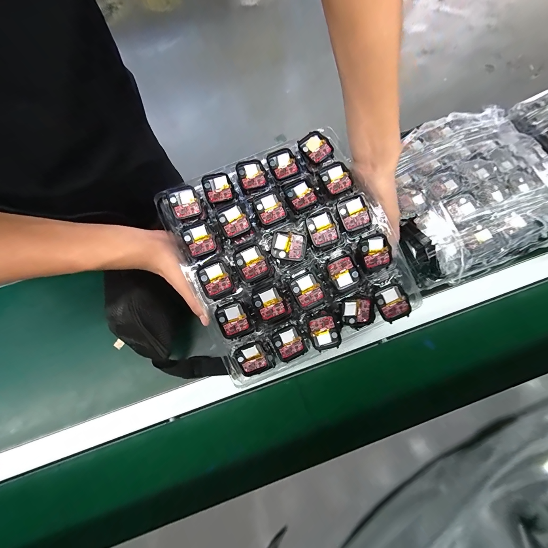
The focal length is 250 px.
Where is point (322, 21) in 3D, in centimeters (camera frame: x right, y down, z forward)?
(32.9, -171.9, 172.9)

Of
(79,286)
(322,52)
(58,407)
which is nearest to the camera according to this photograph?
(58,407)

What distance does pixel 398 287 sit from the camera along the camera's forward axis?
325mm

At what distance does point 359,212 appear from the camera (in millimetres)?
320

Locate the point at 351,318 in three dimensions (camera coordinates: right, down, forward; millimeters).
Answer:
(100, 57, 329)

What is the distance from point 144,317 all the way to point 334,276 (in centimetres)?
29.0

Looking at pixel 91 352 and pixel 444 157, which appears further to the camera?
pixel 91 352

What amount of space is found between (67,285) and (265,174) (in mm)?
461

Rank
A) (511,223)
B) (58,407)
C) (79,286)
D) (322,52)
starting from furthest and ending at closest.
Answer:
(322,52)
(79,286)
(58,407)
(511,223)

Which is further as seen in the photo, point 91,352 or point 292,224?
point 91,352

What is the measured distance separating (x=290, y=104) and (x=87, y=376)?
7.399ft

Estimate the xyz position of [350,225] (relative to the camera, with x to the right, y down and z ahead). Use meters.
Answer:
(0.097, -0.062, 0.321)

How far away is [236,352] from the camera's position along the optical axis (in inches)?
12.53

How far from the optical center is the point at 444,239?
38.8cm

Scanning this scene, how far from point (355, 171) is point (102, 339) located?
52.8cm

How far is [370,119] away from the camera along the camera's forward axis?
0.31m

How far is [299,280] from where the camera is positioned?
0.32 m

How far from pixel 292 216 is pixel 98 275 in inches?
16.89

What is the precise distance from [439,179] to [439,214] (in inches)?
2.51

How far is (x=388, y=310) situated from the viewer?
0.32 metres

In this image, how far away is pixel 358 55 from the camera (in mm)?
278

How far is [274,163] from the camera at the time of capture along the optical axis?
0.35 meters

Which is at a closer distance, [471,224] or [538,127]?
[471,224]
